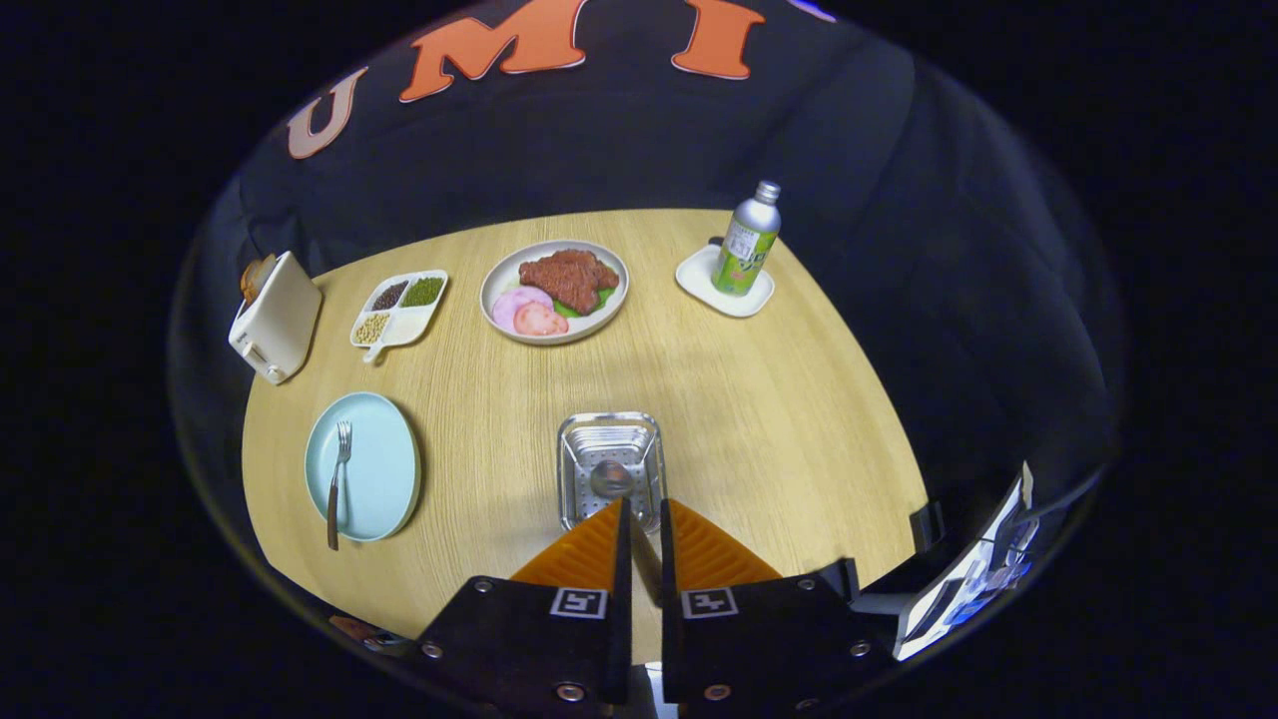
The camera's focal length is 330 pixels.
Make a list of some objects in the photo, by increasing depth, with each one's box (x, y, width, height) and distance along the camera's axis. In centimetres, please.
1. green aluminum bottle: [711, 181, 70, 116], 34.2 cm
2. white divided dish: [350, 270, 98, 93], 37.7 cm
3. tomato slice: [513, 302, 55, 34], 39.4 cm
4. cooked meat patty: [519, 250, 100, 65], 41.6 cm
5. round white plate: [479, 240, 151, 106], 43.9 cm
6. white divided dish: [675, 245, 100, 73], 47.5 cm

